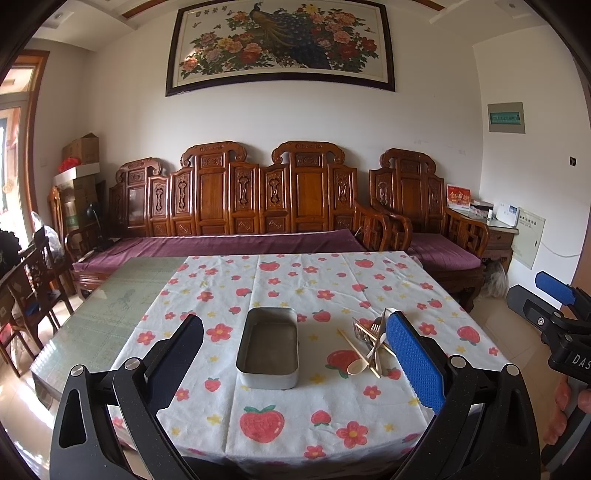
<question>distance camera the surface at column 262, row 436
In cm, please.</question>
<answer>29.1 centimeters.</answer>
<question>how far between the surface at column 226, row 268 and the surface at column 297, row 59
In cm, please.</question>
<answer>156.0 centimeters.</answer>
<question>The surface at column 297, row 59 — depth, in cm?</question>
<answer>123.5 centimeters.</answer>
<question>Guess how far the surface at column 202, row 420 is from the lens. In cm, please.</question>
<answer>30.6 centimeters.</answer>
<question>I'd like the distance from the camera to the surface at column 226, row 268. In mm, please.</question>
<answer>864 millimeters.</answer>
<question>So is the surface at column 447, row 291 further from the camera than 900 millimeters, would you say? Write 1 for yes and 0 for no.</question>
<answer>1</answer>
